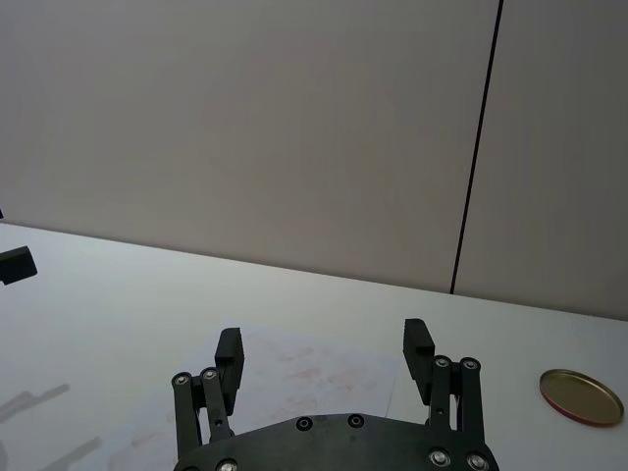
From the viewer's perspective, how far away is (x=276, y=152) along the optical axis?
526 millimetres

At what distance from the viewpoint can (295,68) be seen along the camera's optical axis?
0.48 meters

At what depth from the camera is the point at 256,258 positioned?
0.60 meters

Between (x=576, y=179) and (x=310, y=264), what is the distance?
0.35m

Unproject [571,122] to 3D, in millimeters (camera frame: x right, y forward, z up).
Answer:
(279, 411, 122)

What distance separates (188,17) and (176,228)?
1.005 ft

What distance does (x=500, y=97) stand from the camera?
1.388 ft

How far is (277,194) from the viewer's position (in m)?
0.55

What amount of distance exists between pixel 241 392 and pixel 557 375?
30.7cm

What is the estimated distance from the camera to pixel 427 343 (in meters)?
0.15

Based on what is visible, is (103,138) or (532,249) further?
(103,138)

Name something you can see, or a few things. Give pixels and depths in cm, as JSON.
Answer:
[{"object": "gold lid", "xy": [581, 397], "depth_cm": 35.4}]

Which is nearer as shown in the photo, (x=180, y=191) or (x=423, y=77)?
(x=423, y=77)

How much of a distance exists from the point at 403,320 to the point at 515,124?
258 millimetres

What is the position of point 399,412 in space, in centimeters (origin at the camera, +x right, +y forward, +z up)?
(7.8, 34.3, -15.8)

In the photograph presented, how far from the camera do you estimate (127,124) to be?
1.905ft

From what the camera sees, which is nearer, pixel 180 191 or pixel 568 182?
pixel 568 182

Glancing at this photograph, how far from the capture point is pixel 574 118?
1.343ft
